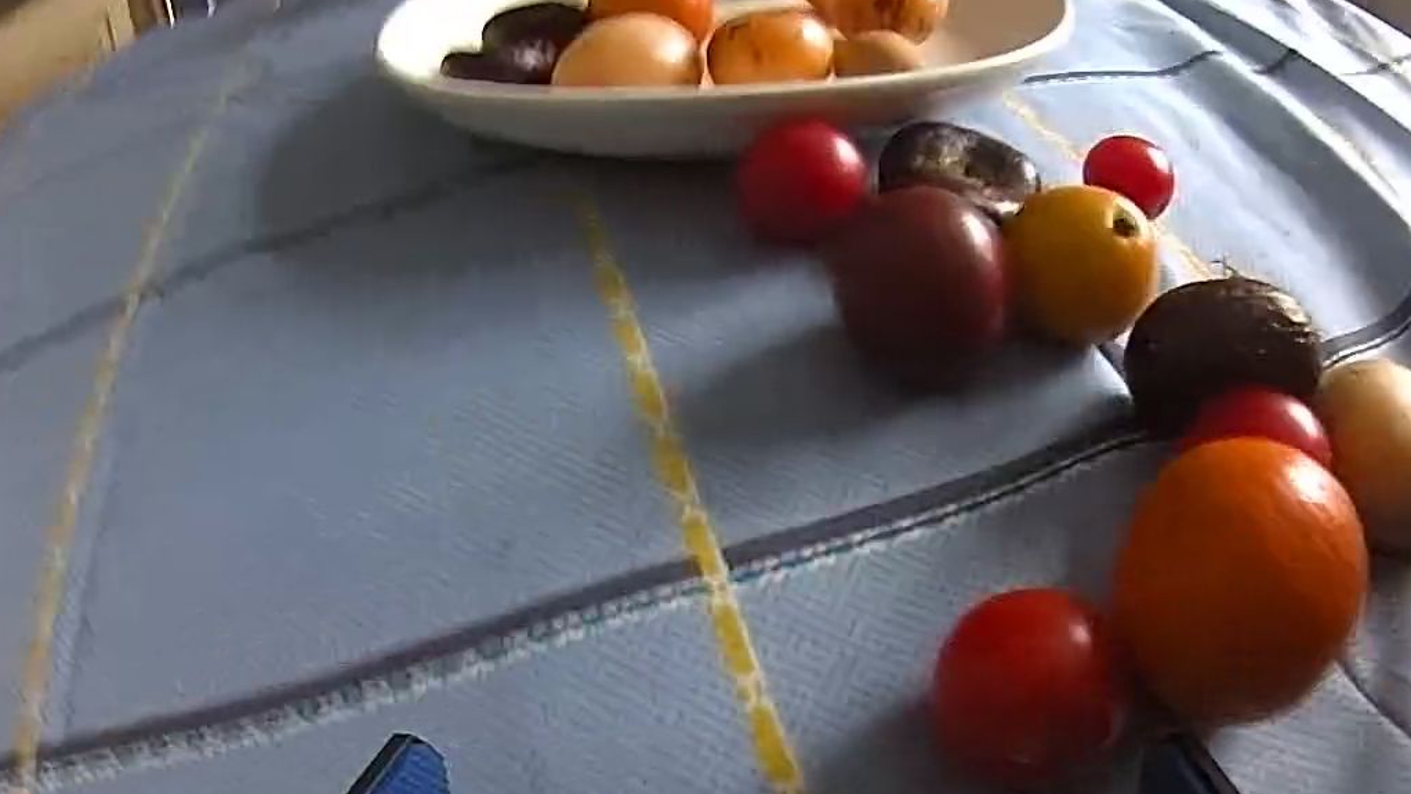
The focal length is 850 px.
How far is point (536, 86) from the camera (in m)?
0.235
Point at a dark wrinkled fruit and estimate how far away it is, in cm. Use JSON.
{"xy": [1219, 345], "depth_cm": 15.1}
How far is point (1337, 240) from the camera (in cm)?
22.8
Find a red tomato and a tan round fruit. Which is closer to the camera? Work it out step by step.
Red tomato: at (1026, 686), depth: about 11.5 cm
Tan round fruit: at (1399, 452), depth: about 13.6 cm
Comparison: 11.5 < 13.6
Closer: red tomato
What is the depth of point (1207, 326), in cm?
15.2
